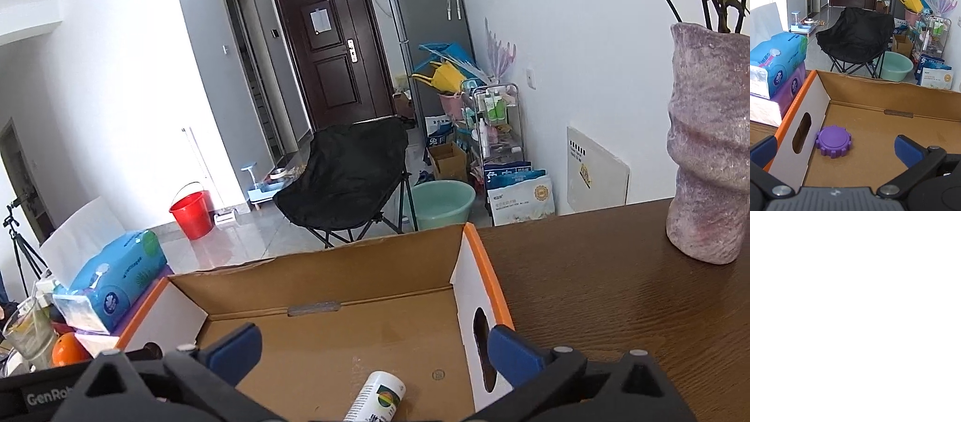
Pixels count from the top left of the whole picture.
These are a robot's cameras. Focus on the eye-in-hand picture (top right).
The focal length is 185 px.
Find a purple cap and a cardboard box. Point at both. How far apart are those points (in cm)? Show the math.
Purple cap: pixel (834, 141), depth ~ 26.0 cm
Cardboard box: pixel (899, 99), depth ~ 31.4 cm
Offset across the image ~ 12.8 cm
Depth offset = 31.4 - 26.0 = 5.4 cm
Total distance = sqrt(offset across the image**2 + depth offset**2) = sqrt(12.8**2 + 5.4**2) = 13.9 cm
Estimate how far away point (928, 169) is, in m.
0.07
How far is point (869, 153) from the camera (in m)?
0.27
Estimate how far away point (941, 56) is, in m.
1.68
